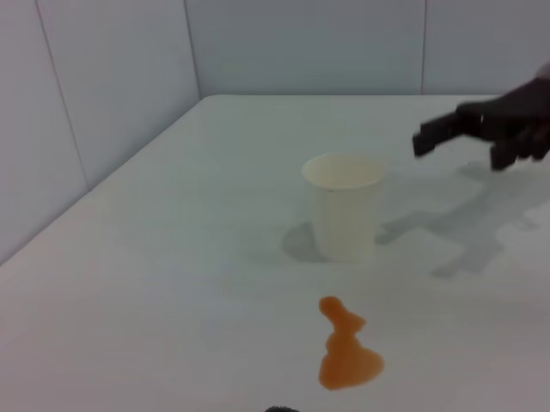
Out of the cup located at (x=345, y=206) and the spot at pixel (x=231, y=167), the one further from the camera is the spot at pixel (x=231, y=167).
